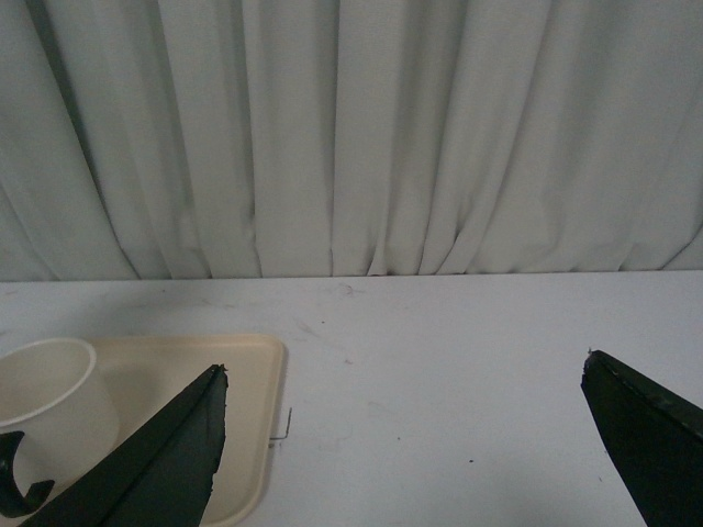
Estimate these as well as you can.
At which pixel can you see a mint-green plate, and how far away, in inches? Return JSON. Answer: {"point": null, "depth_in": null}
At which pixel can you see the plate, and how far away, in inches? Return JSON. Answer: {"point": [236, 407], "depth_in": 16.5}
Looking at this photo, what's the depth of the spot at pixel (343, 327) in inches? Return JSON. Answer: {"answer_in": 20.9}
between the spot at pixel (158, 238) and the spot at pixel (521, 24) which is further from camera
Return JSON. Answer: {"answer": "spot at pixel (158, 238)"}
